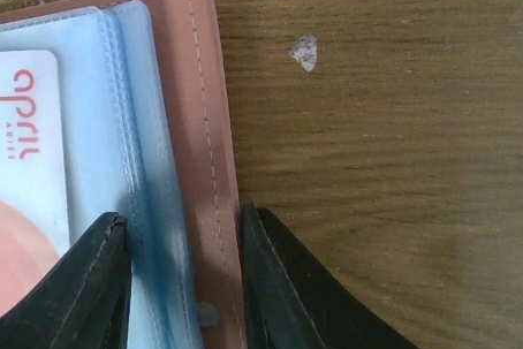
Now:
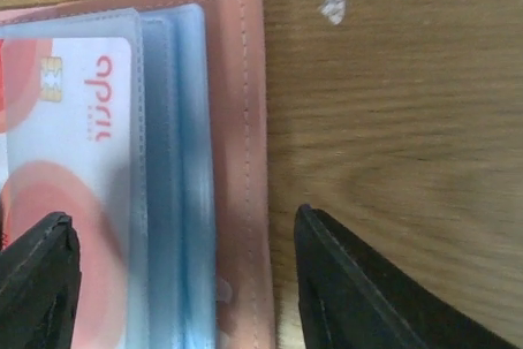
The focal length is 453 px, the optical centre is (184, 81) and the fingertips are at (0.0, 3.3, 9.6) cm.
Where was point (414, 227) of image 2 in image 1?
[396, 295]
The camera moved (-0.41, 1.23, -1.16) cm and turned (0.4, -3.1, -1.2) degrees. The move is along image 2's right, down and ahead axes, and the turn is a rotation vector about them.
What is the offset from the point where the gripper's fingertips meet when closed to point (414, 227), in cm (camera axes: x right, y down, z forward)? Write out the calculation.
Same point in image 1: (396, 295)
Lens distortion: small
With the camera's turn undone = (396, 295) rotated by (-0.4, 3.1, 1.2) degrees = (423, 310)
Shift in y = 310 − 227 = 83 px
Pixels from centre = 310 − 81 = 229 px
Depth = (focal length × move down − pixels from centre × move ahead) ÷ shift = (453 × 1.23 − 229 × (-1.16)) ÷ 83 = (557.19 − (-265.64)) ÷ 83 = 822.83 ÷ 83 = 9.9 cm
Right of the camera = (x − centre x) × depth ÷ focal length = (414 − 184) × 9.9 ÷ 453 = 5.0 cm
Down from the camera = (y − centre y) × depth ÷ focal length = (227 − 81) × 9.9 ÷ 453 = 3.2 cm
From the fingertips = (right, down, depth) − fingertips = (5.0, 3.2, 9.9) − (0.0, 3.3, 9.6) = (5.0, -0.1, 0.3) cm
Between the fingers? no
